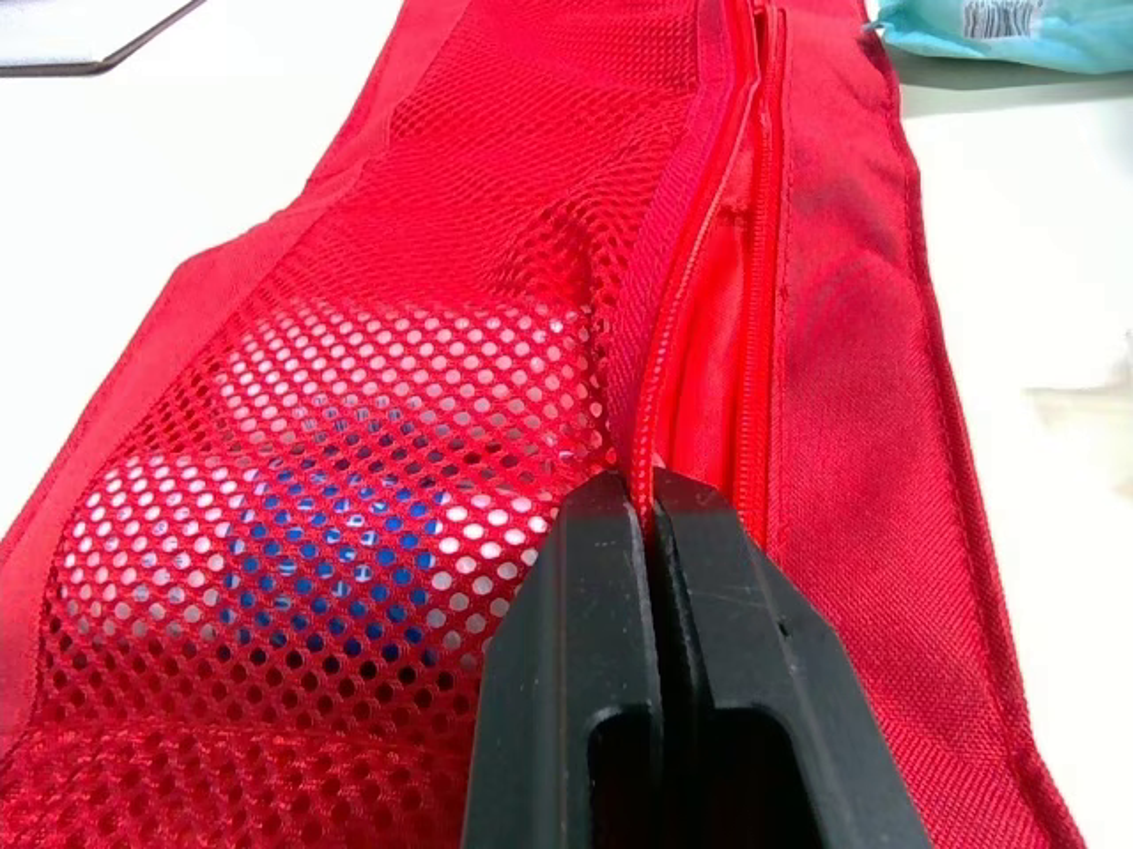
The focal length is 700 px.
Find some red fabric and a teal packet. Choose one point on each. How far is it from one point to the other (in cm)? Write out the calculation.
Red fabric: at (599, 234), depth ≈ 12.5 cm
Teal packet: at (1080, 36), depth ≈ 17.9 cm
Difference in the image plane ≈ 14.3 cm
Depth difference = 17.9 - 12.5 = 5.4 cm
Distance = sqrt(difference in the image plane^2 + depth difference^2) = sqrt(14.3^2 + 5.4^2) = 15.3 cm
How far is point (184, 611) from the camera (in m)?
0.100
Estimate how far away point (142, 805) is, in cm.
9.1
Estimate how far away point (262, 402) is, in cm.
12.3
